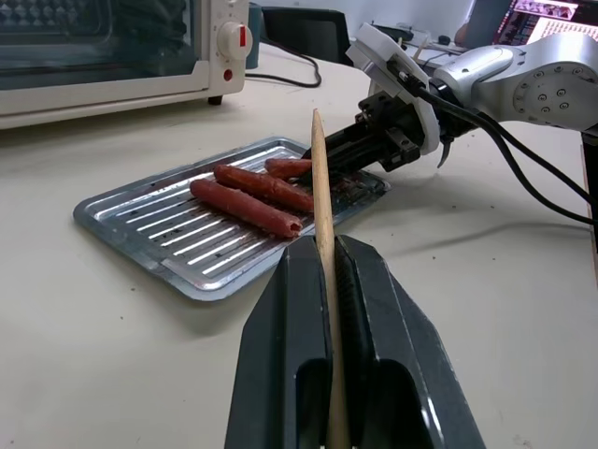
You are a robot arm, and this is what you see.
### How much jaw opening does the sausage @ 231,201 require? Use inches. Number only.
0.6

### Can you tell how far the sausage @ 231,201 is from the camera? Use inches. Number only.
10.0

